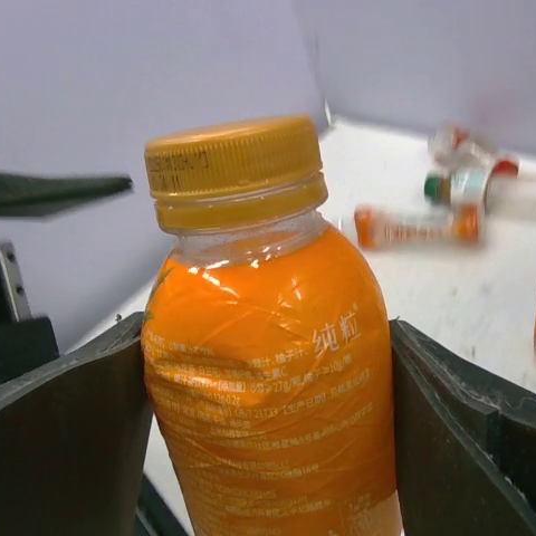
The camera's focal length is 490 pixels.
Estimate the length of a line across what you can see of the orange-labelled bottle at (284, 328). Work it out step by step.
True size ≈ 5.6 cm
Edge pixels: (141, 337), (387, 323)
Apparent size = √((387 - 141)² + (337 - 323)²) = 246 px
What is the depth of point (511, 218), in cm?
66.5
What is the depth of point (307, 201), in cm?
10.4
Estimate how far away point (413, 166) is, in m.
0.822
